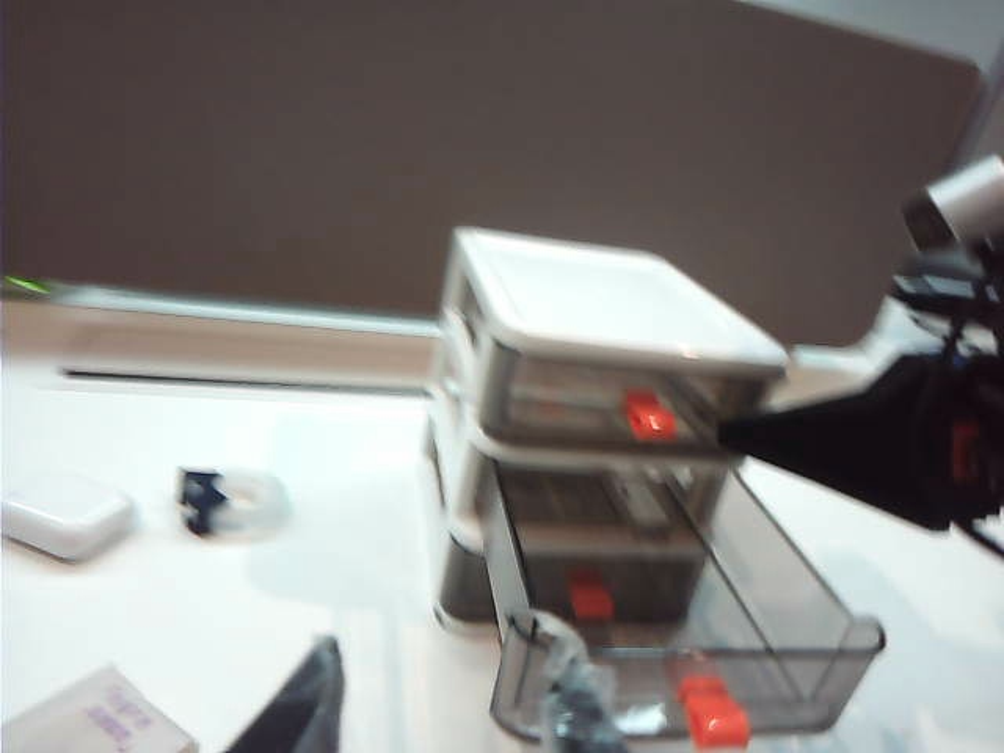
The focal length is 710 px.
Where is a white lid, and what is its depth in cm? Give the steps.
Pixel: (567, 298)
Endpoints: (473, 286), (757, 327)
Size in the image = sqrt((757 - 473)**2 + (327 - 286)**2) = 287 px
True size ~ 14.1 cm
Distance from the camera = focal length * true size / size in the image = 710 * 14.1 / 287 = 34.9 cm
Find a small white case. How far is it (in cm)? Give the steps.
Pixel: (68, 516)
Endpoints: (53, 554), (79, 476)
Size in the image = sqrt((79 - 53)**2 + (554 - 476)**2) = 82 px
True size ~ 4.2 cm
Distance from the camera = focal length * true size / size in the image = 710 * 4.2 / 82 = 36.4 cm
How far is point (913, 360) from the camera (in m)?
0.259
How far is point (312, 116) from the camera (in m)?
0.557
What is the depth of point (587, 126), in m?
0.609
